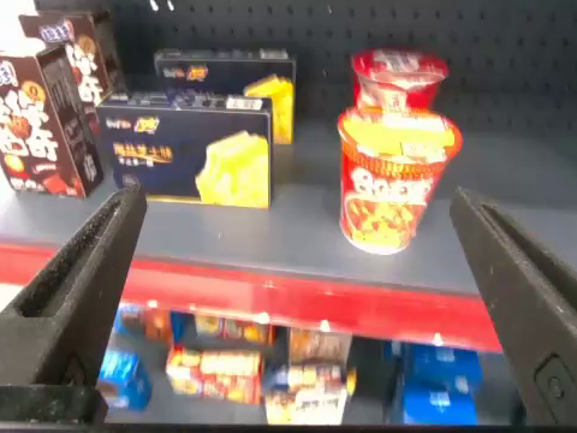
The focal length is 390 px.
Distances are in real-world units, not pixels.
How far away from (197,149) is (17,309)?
0.303 meters

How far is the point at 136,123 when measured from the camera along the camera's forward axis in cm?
35.4

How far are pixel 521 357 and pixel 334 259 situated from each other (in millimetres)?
259

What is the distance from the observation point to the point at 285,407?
0.537m

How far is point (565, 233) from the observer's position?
393 mm

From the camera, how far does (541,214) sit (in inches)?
16.38

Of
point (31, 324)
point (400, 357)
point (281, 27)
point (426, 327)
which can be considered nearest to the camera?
point (31, 324)

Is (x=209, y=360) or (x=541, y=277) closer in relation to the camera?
(x=541, y=277)

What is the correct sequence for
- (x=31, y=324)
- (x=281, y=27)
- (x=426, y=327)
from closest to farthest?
1. (x=31, y=324)
2. (x=426, y=327)
3. (x=281, y=27)

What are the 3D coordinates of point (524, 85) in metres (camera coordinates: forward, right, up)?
(0.513, 0.292, 0.161)

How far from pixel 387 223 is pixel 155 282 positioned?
205 mm

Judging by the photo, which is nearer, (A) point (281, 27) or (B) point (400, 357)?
(A) point (281, 27)

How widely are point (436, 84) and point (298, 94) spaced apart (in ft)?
0.616

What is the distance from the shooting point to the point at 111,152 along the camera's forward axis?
0.375 metres

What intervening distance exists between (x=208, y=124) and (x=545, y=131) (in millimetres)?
453

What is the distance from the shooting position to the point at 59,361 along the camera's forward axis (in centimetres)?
7.0

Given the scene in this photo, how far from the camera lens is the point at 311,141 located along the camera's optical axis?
1.683ft

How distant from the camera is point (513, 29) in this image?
1.555 ft

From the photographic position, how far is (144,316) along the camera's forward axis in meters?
0.697

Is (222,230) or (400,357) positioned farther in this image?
(400,357)

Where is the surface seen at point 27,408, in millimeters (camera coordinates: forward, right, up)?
(58, -39, -29)

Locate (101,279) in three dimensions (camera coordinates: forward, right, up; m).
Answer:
(0.090, -0.042, -0.014)

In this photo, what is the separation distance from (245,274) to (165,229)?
0.097 m
